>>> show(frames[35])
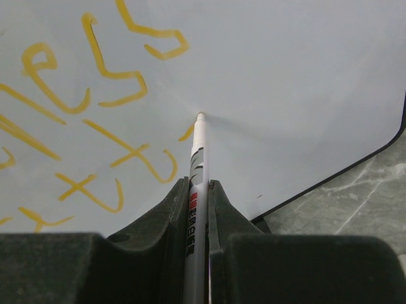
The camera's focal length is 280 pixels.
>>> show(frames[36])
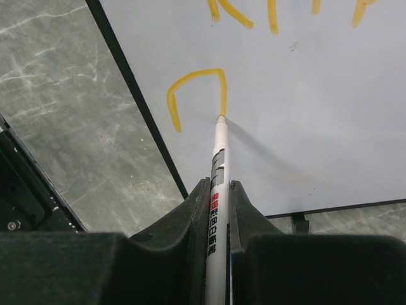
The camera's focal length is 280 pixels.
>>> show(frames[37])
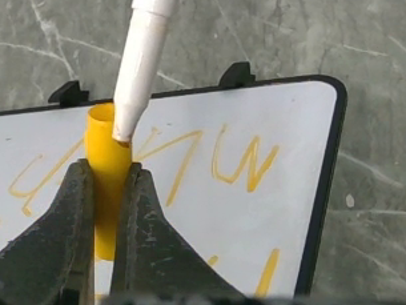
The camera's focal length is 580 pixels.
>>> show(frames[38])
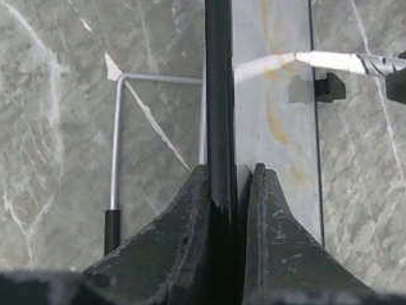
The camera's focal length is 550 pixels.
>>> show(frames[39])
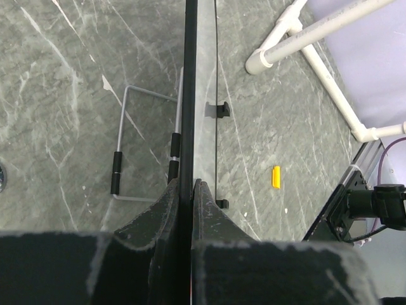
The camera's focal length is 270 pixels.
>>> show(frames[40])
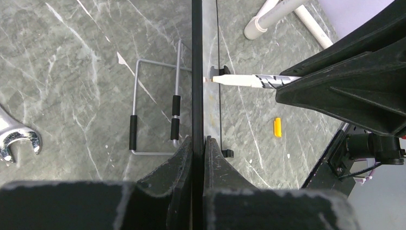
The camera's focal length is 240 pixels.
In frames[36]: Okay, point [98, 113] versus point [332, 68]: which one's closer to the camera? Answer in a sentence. Point [332, 68] is the nearer one.
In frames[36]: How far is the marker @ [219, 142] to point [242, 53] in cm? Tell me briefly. ~5.1 centimeters
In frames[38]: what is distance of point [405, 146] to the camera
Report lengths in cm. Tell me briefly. Maybe 45.3 centimeters.
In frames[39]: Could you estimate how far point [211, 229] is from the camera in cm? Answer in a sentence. The camera is 8.3 centimeters from point [211, 229].
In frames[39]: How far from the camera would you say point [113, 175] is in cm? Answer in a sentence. Point [113, 175] sits about 34.4 centimeters away.
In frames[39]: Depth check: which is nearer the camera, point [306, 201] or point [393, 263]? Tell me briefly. Should be point [306, 201].
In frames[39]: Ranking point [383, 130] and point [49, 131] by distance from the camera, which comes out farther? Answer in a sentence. The more distant is point [383, 130].
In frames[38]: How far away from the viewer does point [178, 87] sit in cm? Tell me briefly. Somewhere near 40.7 centimeters.
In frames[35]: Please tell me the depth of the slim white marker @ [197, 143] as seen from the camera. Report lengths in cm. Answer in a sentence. It's roughly 15.9 centimeters from the lens.
